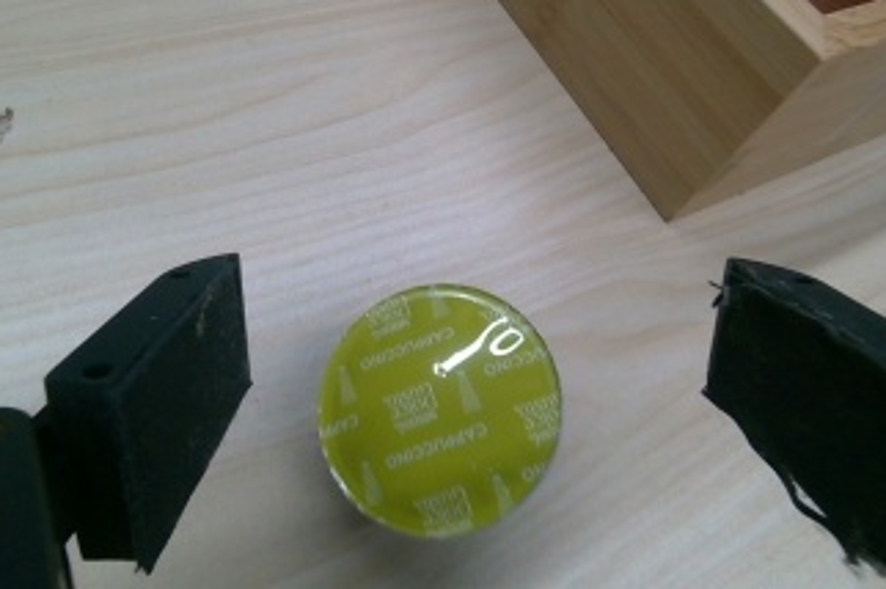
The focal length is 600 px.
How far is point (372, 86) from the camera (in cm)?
21.6
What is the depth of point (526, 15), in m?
0.238
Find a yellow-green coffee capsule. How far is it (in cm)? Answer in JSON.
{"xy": [441, 408], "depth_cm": 11.9}
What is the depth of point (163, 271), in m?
0.169
